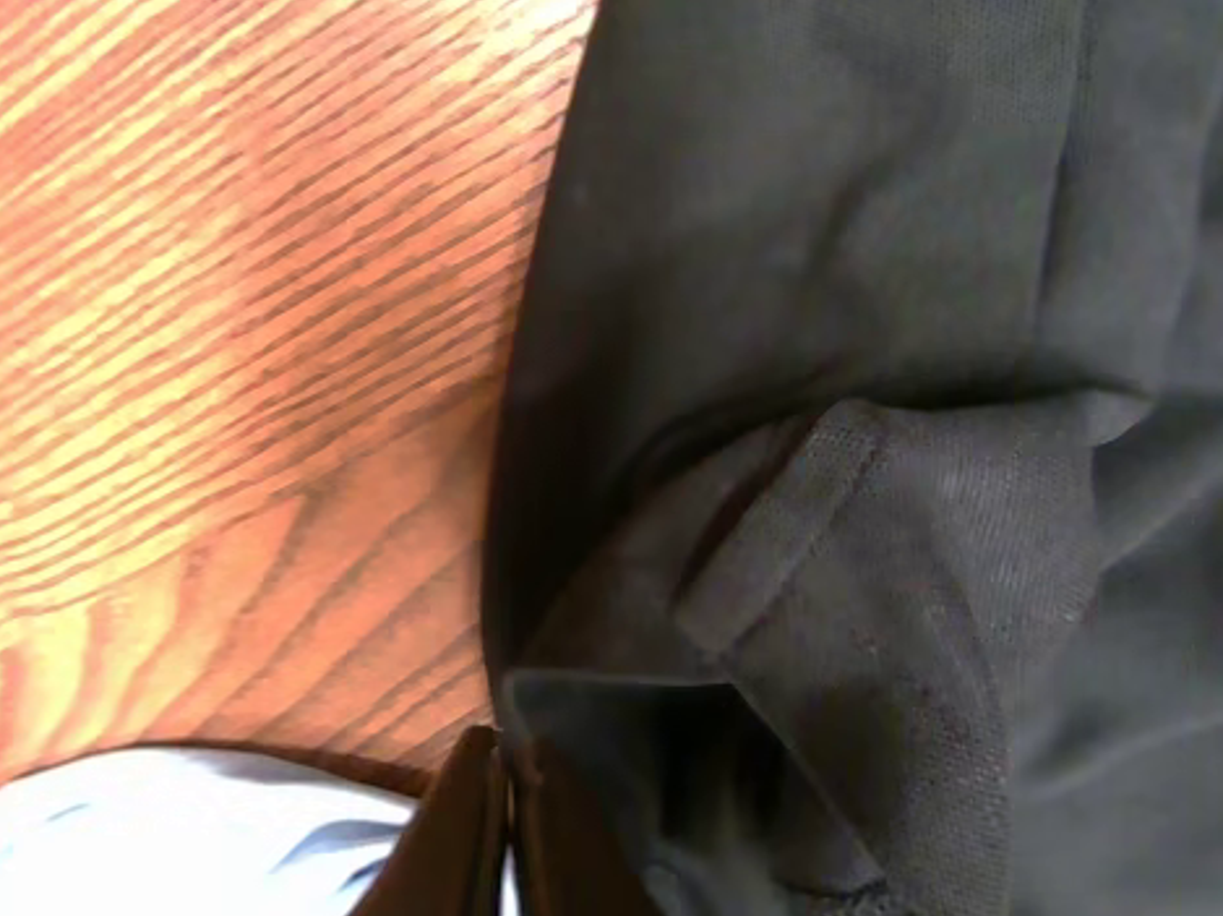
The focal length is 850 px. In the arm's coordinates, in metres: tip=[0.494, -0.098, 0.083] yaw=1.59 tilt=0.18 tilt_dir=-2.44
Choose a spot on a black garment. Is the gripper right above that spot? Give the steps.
Black garment: pixel (916, 554)
Spot straight below the gripper: (558, 509)
Gap right in the image ~ 0.050 m
Gap up in the image ~ 0.017 m, ignoring height (the point only appears below the landing spot because of the viewpoint)
Image right, in the arm's axes = (cos(yaw), sin(yaw)) = (cos(1.59), sin(1.59)) = (-0.019, 1.000)
Image up, in the arm's axes = (-sin(yaw), cos(yaw)) = (-1.000, -0.019)
Move = gap right * image right + gap up * image up = 0.050 * (-0.019, 1.000) + 0.017 * (-1.000, -0.019) = (-0.018, 0.050) m
New position = tip + move = (0.494, -0.098) + (-0.018, 0.050) = (0.476, -0.048) m
Length of the move = sqrt((-0.018)**2 + 0.050**2) = 0.053 m
Lined up (within 0.02 m)? 0.053 >= 0.02, so no
